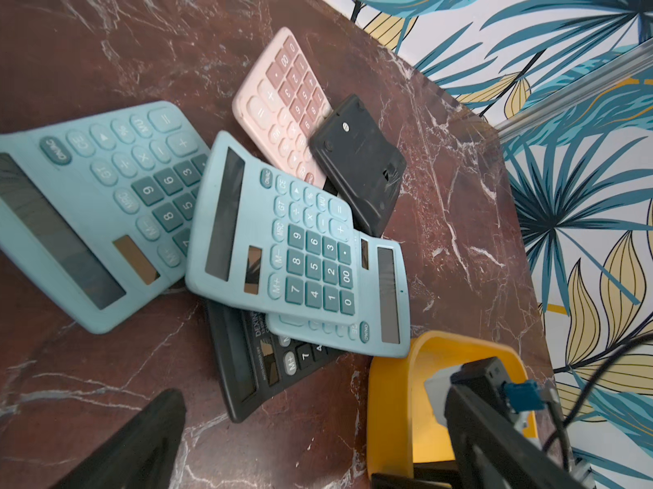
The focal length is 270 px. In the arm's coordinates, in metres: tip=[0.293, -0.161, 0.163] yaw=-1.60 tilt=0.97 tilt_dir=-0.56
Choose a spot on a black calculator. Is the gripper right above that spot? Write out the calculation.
Black calculator: at (245, 368)
Spot straight below the gripper: (215, 372)
Offset right in the picture ≈ 0.024 m
Offset up in the picture ≈ 0.001 m
Picture right, in the arm's axes = (cos(yaw), sin(yaw)) = (cos(-1.60), sin(-1.60)) = (-0.029, -1.000)
Picture up, in the arm's axes = (-sin(yaw), cos(yaw)) = (1.000, -0.029)
Move = offset right × picture right + offset up × picture up = 0.024 × (-0.029, -1.000) + 0.001 × (1.000, -0.029) = (0.000, -0.024) m
New position = tip + move = (0.293, -0.161) + (0.000, -0.024) = (0.293, -0.185) m
Distance to move = √(0.000² + (-0.024)²) = 0.024 m
Lined up (within 0.02 m)? 0.024 ≥ 0.02, so no
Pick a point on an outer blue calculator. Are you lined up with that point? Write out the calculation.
Outer blue calculator: at (71, 203)
Spot straight below the gripper: (215, 372)
Offset right in the picture ≈ -0.093 m
Offset up in the picture ≈ 0.093 m
Picture right, in the arm's axes = (cos(yaw), sin(yaw)) = (cos(-1.60), sin(-1.60)) = (-0.029, -1.000)
Picture up, in the arm's axes = (-sin(yaw), cos(yaw)) = (1.000, -0.029)
Move = offset right × picture right + offset up × picture up = -0.093 × (-0.029, -1.000) + 0.093 × (1.000, -0.029) = (0.096, 0.090) m
New position = tip + move = (0.293, -0.161) + (0.096, 0.090) = (0.389, -0.071) m
Distance to move = √(0.096² + 0.090²) = 0.132 m
Lined up (within 0.02 m)? 0.132 ≥ 0.02, so no
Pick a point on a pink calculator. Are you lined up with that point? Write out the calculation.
Pink calculator: at (283, 97)
Spot straight below the gripper: (215, 372)
Offset right in the picture ≈ 0.031 m
Offset up in the picture ≈ 0.215 m
Picture right, in the arm's axes = (cos(yaw), sin(yaw)) = (cos(-1.60), sin(-1.60)) = (-0.029, -1.000)
Picture up, in the arm's axes = (-sin(yaw), cos(yaw)) = (1.000, -0.029)
Move = offset right × picture right + offset up × picture up = 0.031 × (-0.029, -1.000) + 0.215 × (1.000, -0.029) = (0.214, -0.037) m
New position = tip + move = (0.293, -0.161) + (0.214, -0.037) = (0.507, -0.198) m
Distance to move = √(0.214² + (-0.037)²) = 0.217 m
Lined up (within 0.02 m)? 0.217 ≥ 0.02, so no
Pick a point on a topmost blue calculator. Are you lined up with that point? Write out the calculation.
Topmost blue calculator: at (283, 241)
Spot straight below the gripper: (215, 372)
Offset right in the picture ≈ 0.038 m
Offset up in the picture ≈ 0.088 m
Picture right, in the arm's axes = (cos(yaw), sin(yaw)) = (cos(-1.60), sin(-1.60)) = (-0.029, -1.000)
Picture up, in the arm's axes = (-sin(yaw), cos(yaw)) = (1.000, -0.029)
Move = offset right × picture right + offset up × picture up = 0.038 × (-0.029, -1.000) + 0.088 × (1.000, -0.029) = (0.087, -0.041) m
New position = tip + move = (0.293, -0.161) + (0.087, -0.041) = (0.380, -0.202) m
Distance to move = √(0.087² + (-0.041)²) = 0.096 m
Lined up (within 0.02 m)? 0.096 ≥ 0.02, so no
